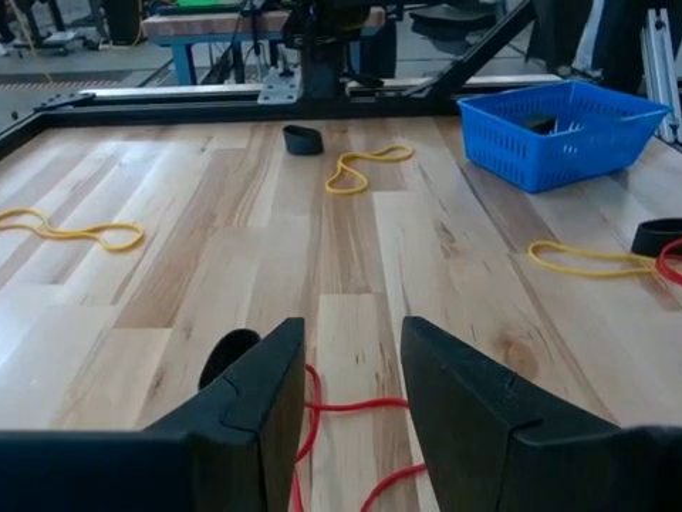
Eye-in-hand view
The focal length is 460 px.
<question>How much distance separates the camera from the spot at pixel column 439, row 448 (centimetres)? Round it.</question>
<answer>Somewhere near 8 centimetres.</answer>
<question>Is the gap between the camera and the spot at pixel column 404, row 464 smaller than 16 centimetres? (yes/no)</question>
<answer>no</answer>
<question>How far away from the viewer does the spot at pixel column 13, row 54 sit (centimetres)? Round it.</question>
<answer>469 centimetres or so.</answer>
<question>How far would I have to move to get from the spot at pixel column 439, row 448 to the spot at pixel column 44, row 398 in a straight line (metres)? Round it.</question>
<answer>Around 0.23 metres.</answer>
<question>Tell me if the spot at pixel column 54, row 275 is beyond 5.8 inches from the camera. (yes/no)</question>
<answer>yes</answer>
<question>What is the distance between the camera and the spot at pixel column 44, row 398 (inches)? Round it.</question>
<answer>9 inches from the camera.</answer>
